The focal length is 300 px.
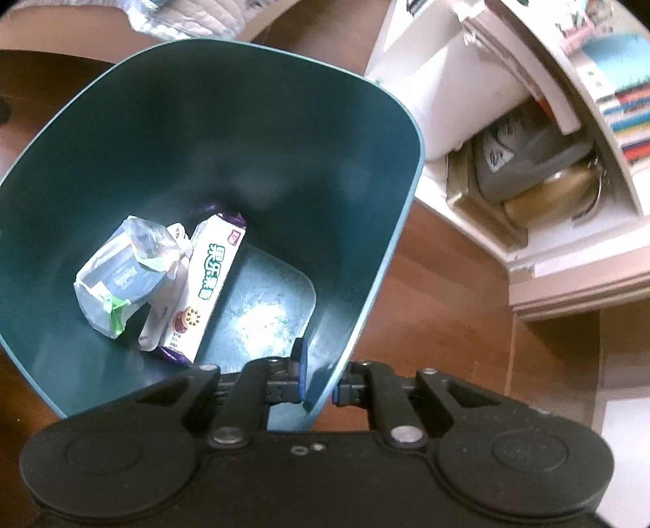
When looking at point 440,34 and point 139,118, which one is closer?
point 139,118

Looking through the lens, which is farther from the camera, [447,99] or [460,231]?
[460,231]

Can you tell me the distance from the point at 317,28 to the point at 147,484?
83.0cm

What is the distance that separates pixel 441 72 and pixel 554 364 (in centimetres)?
85.2

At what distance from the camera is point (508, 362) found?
0.592 meters

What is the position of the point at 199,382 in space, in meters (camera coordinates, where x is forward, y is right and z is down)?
(0.078, -0.032, 0.028)

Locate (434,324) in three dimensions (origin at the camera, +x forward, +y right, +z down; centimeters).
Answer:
(51.3, 20.9, 7.9)

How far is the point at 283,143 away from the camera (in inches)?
6.90

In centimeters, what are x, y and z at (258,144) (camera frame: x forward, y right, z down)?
(18.1, -3.6, -8.7)

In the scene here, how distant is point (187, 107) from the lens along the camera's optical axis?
0.160 meters

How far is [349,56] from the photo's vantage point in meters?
0.575

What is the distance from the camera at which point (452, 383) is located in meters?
0.078

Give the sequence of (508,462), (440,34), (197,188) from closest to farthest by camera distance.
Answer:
(508,462) < (197,188) < (440,34)

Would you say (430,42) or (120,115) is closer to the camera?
(120,115)

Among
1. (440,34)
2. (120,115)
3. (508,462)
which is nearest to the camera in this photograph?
(508,462)

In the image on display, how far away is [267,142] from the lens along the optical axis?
0.178 m

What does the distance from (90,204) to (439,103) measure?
1.671 feet

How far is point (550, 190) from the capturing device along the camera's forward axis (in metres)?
0.447

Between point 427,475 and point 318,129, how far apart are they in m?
0.163

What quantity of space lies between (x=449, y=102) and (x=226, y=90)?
42.5cm

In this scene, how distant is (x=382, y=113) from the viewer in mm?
126

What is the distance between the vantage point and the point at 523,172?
1.416ft

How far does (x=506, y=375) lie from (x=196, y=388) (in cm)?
71.9
